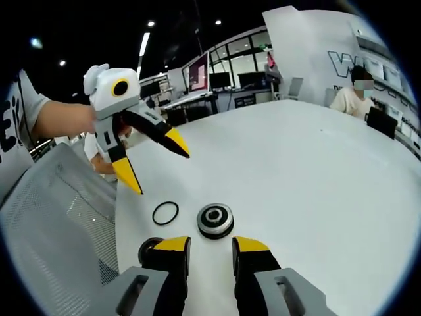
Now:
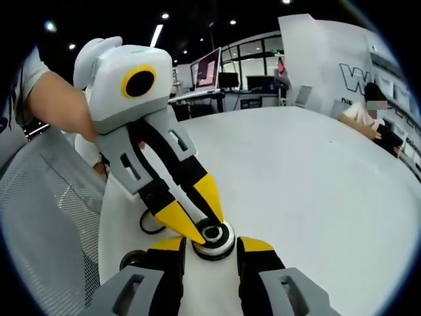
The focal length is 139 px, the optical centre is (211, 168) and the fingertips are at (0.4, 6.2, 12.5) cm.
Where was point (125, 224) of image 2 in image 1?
[139, 222]
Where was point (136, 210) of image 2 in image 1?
[148, 209]
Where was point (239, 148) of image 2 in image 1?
[234, 145]
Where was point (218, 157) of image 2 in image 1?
[215, 155]
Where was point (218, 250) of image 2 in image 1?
[219, 229]
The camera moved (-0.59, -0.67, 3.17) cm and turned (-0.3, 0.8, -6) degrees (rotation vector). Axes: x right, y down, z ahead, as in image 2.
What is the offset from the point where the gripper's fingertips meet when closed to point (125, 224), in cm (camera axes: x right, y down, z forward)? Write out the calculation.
In image 1: (139, 222)
Lens distortion: too large to triangulate
Depth ≈ 14.9 cm
Right of the camera ≈ -11.5 cm
Down from the camera ≈ 7.6 cm
From the fingertips = (right, down, depth) - fingertips = (-11.5, 7.6, 14.9) - (0.4, 6.2, 12.5) = (-11.9, 1.4, 2.4) cm
Between the fingers? no
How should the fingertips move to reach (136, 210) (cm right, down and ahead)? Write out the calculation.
In image 1: (148, 209)
Lens distortion: too large to triangulate
Depth ≈ 17.0 cm
Right of the camera ≈ -10.6 cm
Down from the camera ≈ 6.1 cm
From the fingertips = (right, down, depth) - fingertips = (-10.6, 6.1, 17.0) - (0.4, 6.2, 12.5) = (-11.0, -0.1, 4.5) cm
Between the fingers? no
